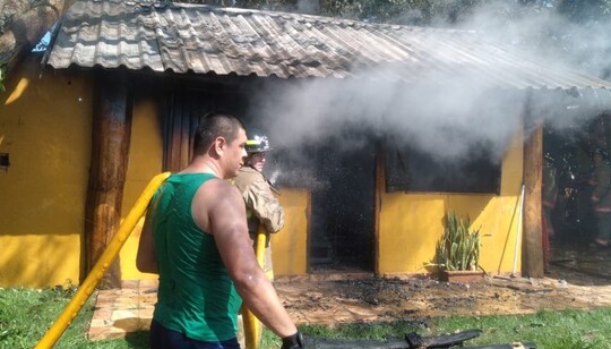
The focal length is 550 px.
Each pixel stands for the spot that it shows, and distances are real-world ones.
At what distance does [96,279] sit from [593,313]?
19.3 feet

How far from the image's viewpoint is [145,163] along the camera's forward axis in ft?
22.9

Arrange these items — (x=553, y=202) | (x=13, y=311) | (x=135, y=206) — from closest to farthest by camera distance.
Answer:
(x=135, y=206), (x=13, y=311), (x=553, y=202)

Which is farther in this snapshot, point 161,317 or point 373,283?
point 373,283

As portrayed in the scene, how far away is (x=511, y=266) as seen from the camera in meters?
8.50

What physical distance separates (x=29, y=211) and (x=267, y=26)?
4435 millimetres

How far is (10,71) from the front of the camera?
6268 millimetres

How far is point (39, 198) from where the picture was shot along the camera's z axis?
6.66m

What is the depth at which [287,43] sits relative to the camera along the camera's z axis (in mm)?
7849

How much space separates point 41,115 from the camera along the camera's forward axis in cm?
662

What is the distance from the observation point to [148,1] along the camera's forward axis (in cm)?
911

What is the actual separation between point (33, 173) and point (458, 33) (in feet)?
25.2

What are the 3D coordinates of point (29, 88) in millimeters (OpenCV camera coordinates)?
(-3277, -1016, 6566)

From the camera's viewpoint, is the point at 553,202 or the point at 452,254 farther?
the point at 553,202

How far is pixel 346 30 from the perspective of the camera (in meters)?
9.53

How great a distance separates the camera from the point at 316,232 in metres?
8.00

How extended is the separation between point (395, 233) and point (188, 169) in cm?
576

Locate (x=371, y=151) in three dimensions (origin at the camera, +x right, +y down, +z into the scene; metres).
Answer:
(0.95, -0.33, 7.98)

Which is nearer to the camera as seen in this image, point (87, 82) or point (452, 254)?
point (87, 82)

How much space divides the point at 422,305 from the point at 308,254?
1.76m

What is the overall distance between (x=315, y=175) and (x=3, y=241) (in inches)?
156

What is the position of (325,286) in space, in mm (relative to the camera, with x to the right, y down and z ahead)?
(265, 1491, 7408)

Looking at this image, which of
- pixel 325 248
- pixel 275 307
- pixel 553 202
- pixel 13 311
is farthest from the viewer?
pixel 553 202
